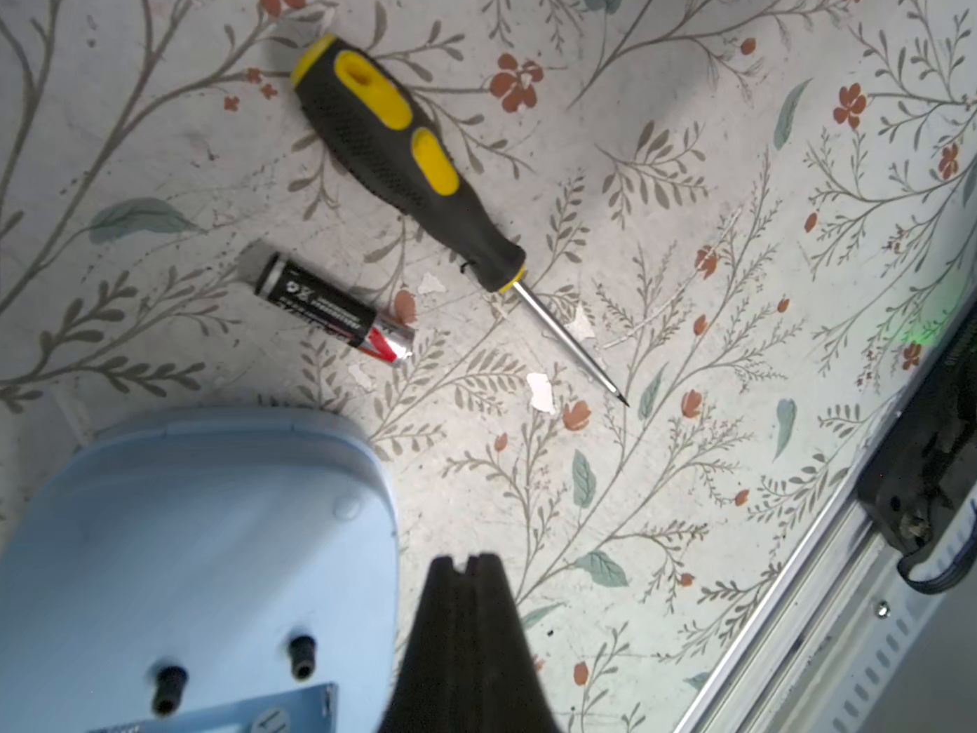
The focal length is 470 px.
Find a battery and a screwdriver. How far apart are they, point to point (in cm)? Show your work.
Battery: pixel (279, 278), depth ~ 12.8 cm
Screwdriver: pixel (377, 132), depth ~ 12.0 cm
Difference across the image ~ 4.4 cm
Depth difference = 12.8 - 12.0 = 0.8 cm
Distance = sqrt(difference across the image**2 + depth difference**2) = sqrt(4.4**2 + 0.8**2) = 4.5 cm
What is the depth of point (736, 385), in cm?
20.5
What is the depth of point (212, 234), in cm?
13.3
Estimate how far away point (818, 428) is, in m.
0.226
